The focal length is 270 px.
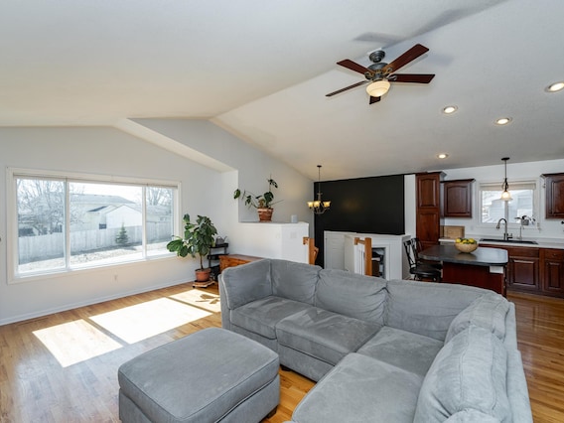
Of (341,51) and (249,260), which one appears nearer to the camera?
(341,51)

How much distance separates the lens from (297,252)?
17.2 feet

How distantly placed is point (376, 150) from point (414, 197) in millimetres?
1578

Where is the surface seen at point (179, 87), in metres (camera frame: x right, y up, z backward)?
(-1.11, 1.34, -2.90)

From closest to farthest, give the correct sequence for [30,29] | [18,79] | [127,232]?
[30,29], [18,79], [127,232]

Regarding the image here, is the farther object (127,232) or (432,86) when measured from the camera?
(127,232)

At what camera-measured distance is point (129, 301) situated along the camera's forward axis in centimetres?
431

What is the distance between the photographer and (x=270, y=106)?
13.9 ft

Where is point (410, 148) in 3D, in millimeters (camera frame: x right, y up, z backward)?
(2348, 1151, -4836)

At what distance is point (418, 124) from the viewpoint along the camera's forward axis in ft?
13.4

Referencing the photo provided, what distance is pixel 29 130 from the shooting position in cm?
365

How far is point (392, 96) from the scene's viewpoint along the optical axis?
3.57m

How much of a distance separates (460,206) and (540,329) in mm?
2685

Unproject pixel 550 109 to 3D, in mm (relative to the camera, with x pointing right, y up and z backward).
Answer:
(3369, 1276, -3303)

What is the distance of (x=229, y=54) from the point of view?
227cm

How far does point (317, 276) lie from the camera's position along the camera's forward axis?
110 inches

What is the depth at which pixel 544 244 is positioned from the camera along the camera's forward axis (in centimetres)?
444

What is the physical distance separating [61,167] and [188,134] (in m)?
1.91

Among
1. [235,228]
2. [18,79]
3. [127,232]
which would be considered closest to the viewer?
[18,79]

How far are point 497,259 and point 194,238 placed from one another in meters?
4.58

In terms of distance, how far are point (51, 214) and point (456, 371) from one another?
507 cm

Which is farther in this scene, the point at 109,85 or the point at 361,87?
the point at 361,87

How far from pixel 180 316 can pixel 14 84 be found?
300cm
